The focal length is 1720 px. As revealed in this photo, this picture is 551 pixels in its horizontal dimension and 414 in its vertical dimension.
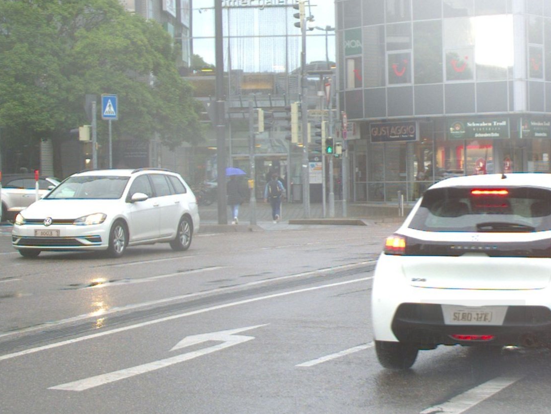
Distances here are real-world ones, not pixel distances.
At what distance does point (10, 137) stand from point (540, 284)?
65379 mm

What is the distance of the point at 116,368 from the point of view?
13.1m

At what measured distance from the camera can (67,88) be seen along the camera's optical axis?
6742cm

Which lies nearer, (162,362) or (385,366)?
(385,366)

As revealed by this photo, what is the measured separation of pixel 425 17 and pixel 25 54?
19.5 meters

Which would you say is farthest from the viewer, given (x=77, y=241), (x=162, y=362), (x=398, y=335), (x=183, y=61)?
(x=183, y=61)

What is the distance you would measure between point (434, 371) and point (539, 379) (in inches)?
28.4

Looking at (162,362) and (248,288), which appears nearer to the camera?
(162,362)

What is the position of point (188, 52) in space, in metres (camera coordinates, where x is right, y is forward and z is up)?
(-3.76, 74.26, 6.61)

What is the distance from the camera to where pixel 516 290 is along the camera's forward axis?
454 inches

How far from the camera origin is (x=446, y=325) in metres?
11.6

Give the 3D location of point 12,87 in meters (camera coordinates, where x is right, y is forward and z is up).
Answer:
(-10.26, 67.19, 4.62)

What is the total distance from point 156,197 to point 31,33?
134 feet

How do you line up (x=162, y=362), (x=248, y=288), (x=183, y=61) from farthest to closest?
(x=183, y=61) > (x=248, y=288) > (x=162, y=362)

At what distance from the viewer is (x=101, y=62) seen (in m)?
68.7

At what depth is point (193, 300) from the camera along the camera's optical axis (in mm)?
19162

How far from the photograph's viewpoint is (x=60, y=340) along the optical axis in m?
15.4

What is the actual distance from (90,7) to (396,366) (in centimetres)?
5914

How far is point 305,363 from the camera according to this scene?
11.7 meters

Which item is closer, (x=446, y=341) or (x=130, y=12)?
(x=446, y=341)

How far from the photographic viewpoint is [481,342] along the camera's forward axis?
1155 centimetres

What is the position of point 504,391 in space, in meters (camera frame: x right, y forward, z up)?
(1.55, 11.58, -1.23)

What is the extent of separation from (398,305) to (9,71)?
57.4 meters
